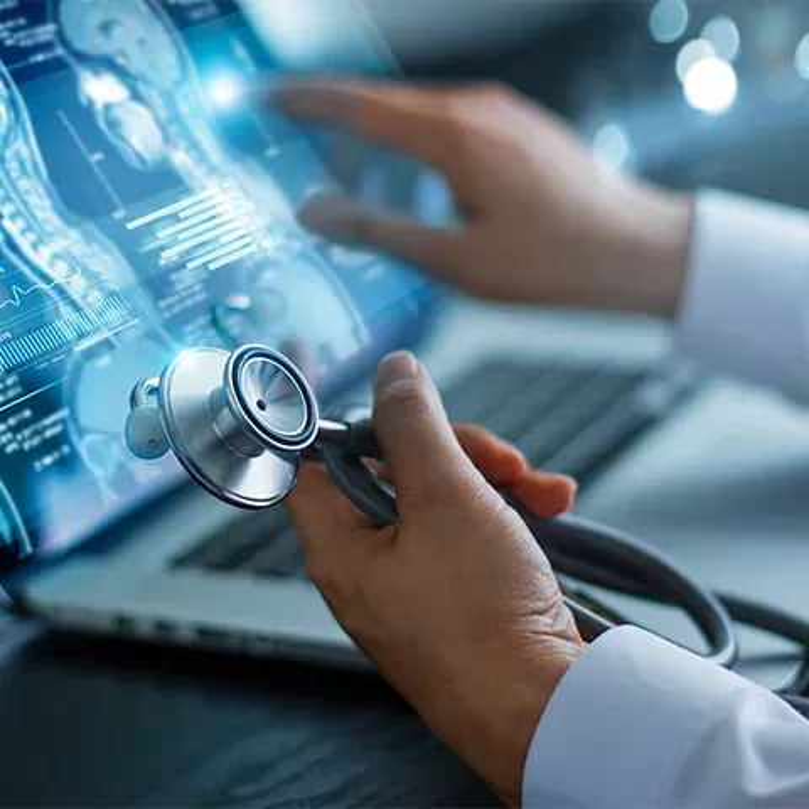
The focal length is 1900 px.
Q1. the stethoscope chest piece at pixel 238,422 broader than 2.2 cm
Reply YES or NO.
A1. YES

